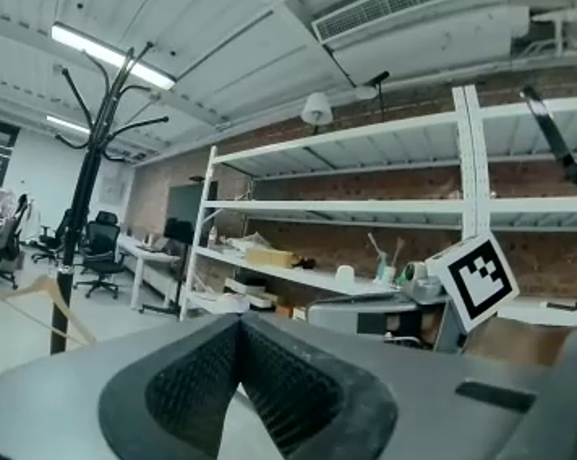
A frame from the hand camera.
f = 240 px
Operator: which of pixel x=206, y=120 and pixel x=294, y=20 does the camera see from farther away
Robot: Pixel x=206, y=120.
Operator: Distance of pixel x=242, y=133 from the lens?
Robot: 9.8 feet.
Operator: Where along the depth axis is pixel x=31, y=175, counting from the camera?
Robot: 10.9 feet.
